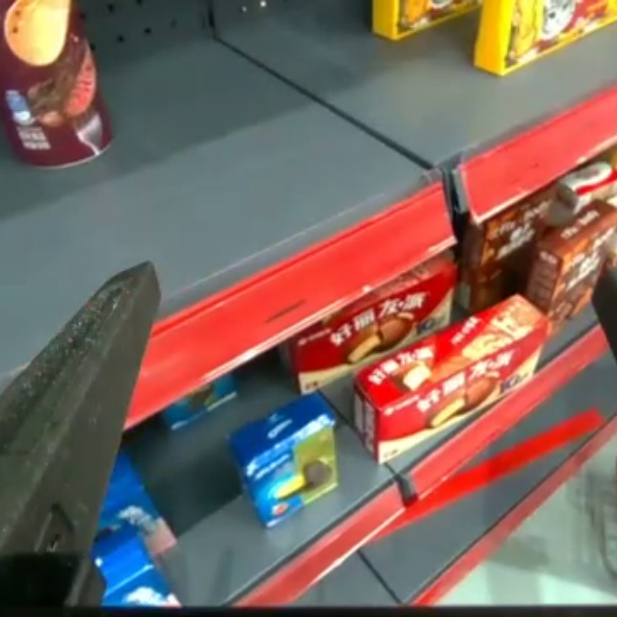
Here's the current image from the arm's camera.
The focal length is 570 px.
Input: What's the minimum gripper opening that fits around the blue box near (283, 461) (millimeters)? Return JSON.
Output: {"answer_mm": 98}
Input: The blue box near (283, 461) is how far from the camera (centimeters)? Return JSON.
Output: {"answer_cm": 53.1}
